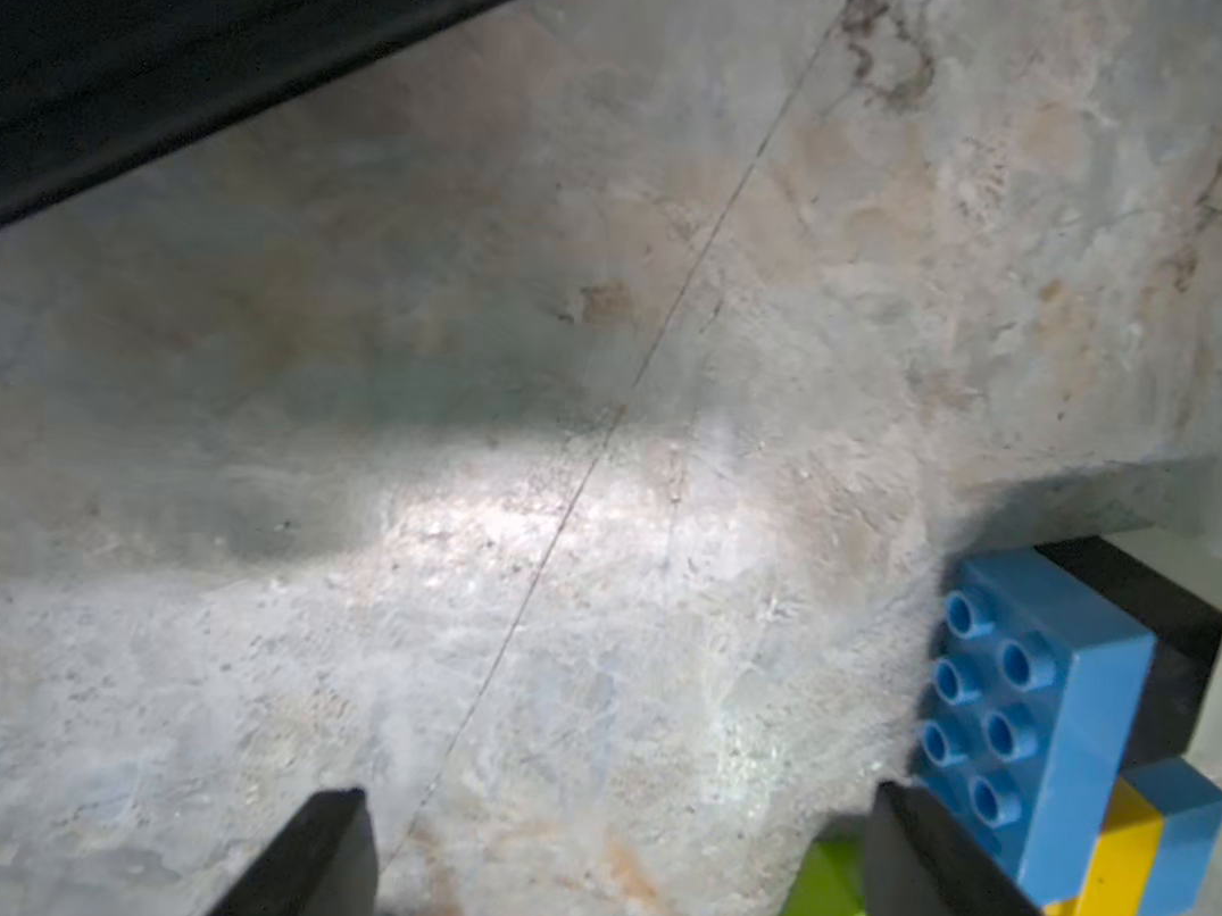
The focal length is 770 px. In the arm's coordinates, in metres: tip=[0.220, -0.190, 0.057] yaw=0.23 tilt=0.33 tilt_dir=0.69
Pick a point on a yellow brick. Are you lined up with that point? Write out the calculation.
Yellow brick: at (1102, 914)
Spot straight below the gripper: (536, 598)
Gap right in the image ≈ 0.121 m
Gap up in the image ≈ -0.084 m
Image right, in the arm's axes = (cos(yaw), sin(yaw)) = (cos(0.23), sin(0.23)) = (0.974, 0.228)
Image up, in the arm's axes = (-sin(yaw), cos(yaw)) = (-0.228, 0.974)
Move = gap right × image right + gap up × image up = 0.121 × (0.974, 0.228) + (-0.084) × (-0.228, 0.974) = (0.137, -0.054) m
Goal = tip + move = (0.220, -0.190) + (0.137, -0.054) = (0.357, -0.244) m
Length of the move = √(0.137² + (-0.054)²) = 0.147 m
Lined up (within 0.02 m)? 0.147 ≥ 0.02, so no
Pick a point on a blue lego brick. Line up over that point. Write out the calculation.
Blue lego brick: at (1041, 664)
Spot straight below the gripper: (536, 598)
Gap right in the image ≈ 0.089 m
Gap up in the image ≈ -0.014 m
Image right, in the arm's axes = (cos(yaw), sin(yaw)) = (cos(0.23), sin(0.23)) = (0.974, 0.228)
Image up, in the arm's axes = (-sin(yaw), cos(yaw)) = (-0.228, 0.974)
Move = gap right × image right + gap up × image up = 0.089 × (0.974, 0.228) + (-0.014) × (-0.228, 0.974) = (0.090, 0.007) m
Goal = tip + move = (0.220, -0.190) + (0.090, 0.007) = (0.310, -0.183) m
Length of the move = √(0.090² + 0.007²) = 0.090 m
Lined up already (within 0.02 m)? 0.090 ≥ 0.02, so no
